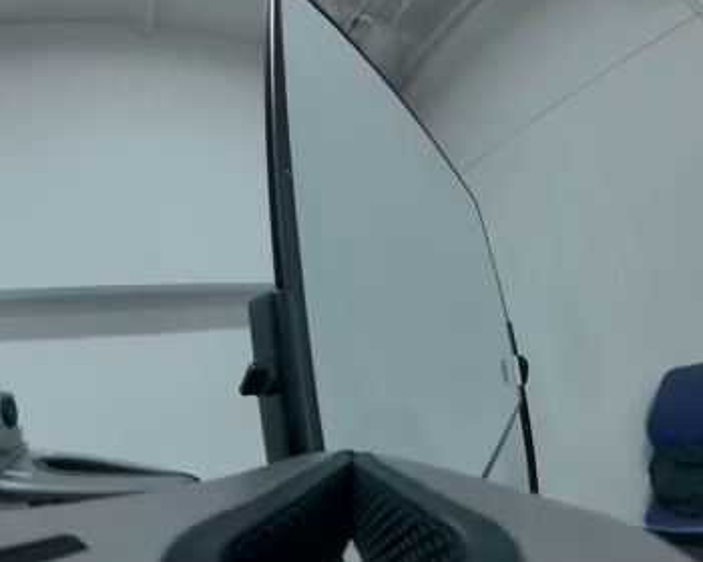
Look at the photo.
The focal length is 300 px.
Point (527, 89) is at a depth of 1426 millimeters.
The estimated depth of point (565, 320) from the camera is 1296 millimeters.
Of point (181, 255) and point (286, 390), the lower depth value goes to point (286, 390).
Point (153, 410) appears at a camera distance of 948 millimeters.
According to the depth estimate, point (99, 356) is 907 millimeters from the camera.
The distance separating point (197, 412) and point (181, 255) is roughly 606 millimeters.
